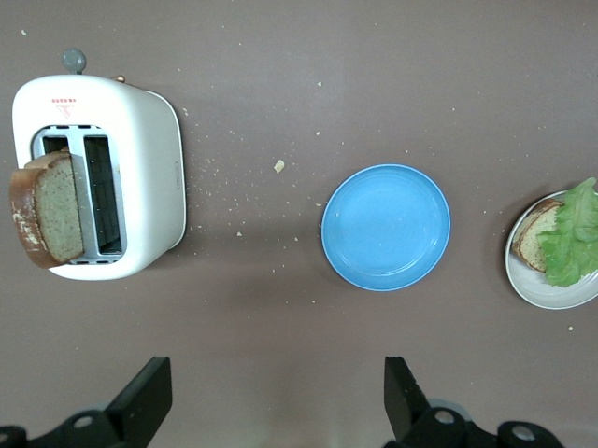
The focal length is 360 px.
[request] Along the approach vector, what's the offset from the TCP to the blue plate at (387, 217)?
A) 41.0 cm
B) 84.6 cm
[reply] A
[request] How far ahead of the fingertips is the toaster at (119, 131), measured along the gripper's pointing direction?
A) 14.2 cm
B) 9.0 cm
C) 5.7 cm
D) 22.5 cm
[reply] D
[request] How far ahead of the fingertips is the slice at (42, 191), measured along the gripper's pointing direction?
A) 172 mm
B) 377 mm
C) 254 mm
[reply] A
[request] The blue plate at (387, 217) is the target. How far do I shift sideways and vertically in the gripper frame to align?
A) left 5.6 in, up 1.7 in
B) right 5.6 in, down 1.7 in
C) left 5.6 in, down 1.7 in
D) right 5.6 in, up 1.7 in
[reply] D
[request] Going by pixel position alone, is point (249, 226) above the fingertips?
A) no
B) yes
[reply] B
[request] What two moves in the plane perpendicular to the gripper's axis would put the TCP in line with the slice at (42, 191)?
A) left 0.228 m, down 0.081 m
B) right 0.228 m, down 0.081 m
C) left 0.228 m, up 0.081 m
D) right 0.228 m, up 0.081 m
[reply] C
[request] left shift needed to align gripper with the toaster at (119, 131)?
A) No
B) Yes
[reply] B
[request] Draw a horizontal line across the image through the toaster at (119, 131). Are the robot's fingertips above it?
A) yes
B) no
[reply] B
